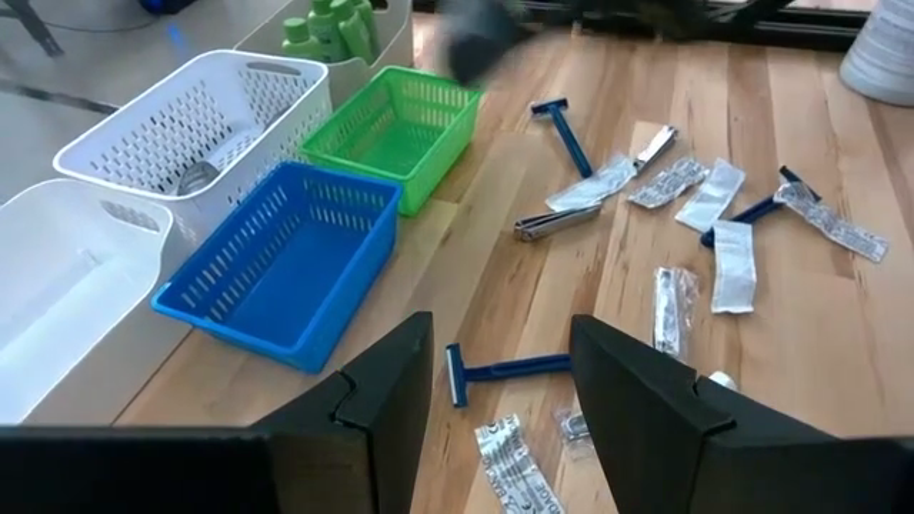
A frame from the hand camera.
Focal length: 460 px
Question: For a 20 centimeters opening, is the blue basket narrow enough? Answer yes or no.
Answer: yes

